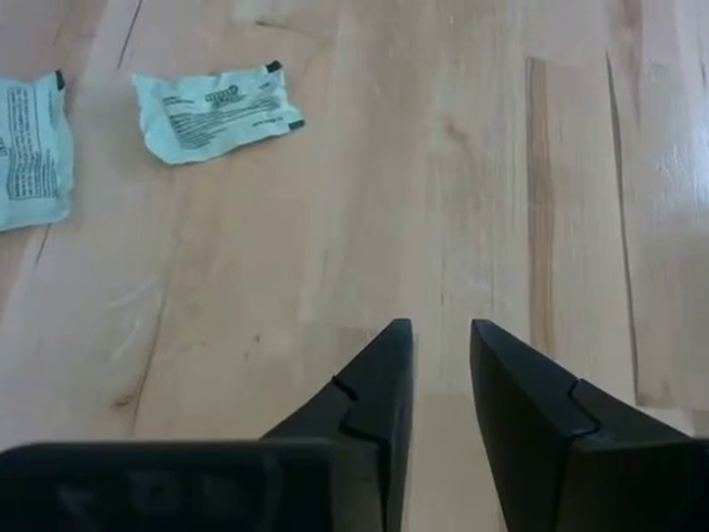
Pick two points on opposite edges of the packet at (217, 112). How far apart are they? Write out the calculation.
Real size ~ 5.4 cm
Endpoints: (141, 120), (293, 106)
Size in the image = sqrt((293 - 141)**2 + (120 - 106)**2) = 153 px
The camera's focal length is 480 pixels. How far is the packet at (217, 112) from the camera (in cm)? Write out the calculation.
Depth = focal length * real size / size in the image = 480 * 5.4 / 153 = 16.9 cm
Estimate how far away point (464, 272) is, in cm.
18.5
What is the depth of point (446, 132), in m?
0.202
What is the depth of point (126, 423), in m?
0.147
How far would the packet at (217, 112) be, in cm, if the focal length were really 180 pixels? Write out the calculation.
Depth = focal length * real size / size in the image = 180 * 5.4 / 153 = 6.4 cm
